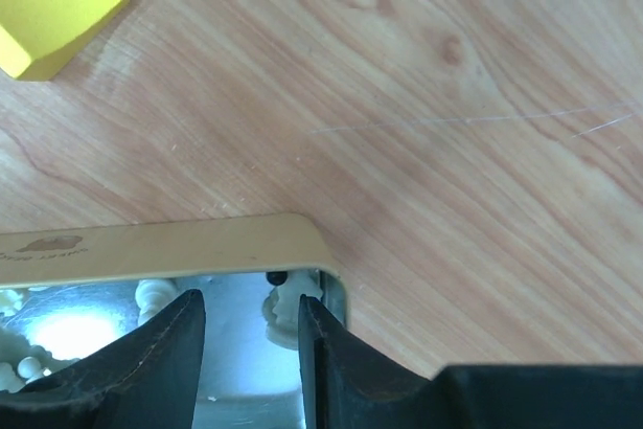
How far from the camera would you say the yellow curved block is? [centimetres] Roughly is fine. 12 centimeters
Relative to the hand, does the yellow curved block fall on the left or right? Left
